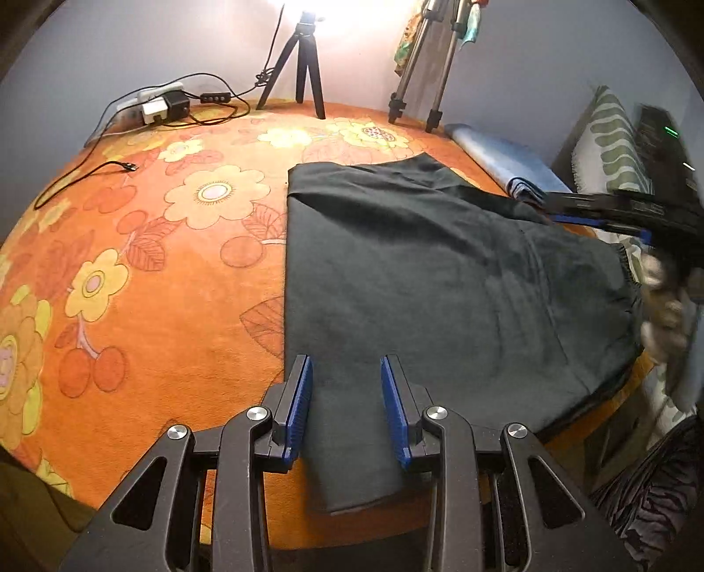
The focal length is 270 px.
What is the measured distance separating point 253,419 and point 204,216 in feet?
0.603

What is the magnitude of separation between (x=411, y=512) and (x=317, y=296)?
0.135m

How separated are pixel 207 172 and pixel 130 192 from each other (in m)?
0.091

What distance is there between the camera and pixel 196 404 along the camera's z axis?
0.115 metres

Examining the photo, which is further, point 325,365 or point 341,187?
point 341,187

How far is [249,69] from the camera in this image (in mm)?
373

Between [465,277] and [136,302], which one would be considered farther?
[465,277]

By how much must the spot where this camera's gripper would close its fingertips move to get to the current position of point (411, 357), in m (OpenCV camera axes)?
(0.036, 0.002, 0.017)

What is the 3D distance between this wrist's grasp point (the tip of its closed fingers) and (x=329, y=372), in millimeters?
11

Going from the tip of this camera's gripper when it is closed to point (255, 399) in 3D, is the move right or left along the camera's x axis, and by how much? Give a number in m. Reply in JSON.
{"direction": "left", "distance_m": 0.047}

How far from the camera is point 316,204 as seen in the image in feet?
0.711

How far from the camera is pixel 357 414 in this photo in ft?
0.385

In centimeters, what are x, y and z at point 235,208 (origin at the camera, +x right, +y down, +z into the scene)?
(-9.5, -7.0, 20.6)

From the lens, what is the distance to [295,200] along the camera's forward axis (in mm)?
219

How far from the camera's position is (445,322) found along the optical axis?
16.6 cm

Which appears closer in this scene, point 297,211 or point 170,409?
point 170,409

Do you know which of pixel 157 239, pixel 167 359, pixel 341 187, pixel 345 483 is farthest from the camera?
pixel 341 187

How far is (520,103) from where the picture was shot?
48.8 centimetres

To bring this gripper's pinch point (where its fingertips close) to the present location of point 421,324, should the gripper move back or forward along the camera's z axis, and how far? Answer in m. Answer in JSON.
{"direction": "forward", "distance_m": 0.032}

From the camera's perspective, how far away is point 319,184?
0.754ft

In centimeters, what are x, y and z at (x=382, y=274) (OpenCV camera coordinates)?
(2.3, -1.1, 18.2)

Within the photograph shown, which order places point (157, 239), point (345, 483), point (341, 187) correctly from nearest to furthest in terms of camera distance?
point (345, 483) < point (157, 239) < point (341, 187)

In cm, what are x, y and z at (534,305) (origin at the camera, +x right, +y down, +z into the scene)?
(15.5, 1.2, 18.6)

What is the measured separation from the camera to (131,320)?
13.1 cm

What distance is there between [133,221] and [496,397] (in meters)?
0.310

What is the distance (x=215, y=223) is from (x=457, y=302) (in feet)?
0.631

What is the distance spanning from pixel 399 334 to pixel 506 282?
115 mm
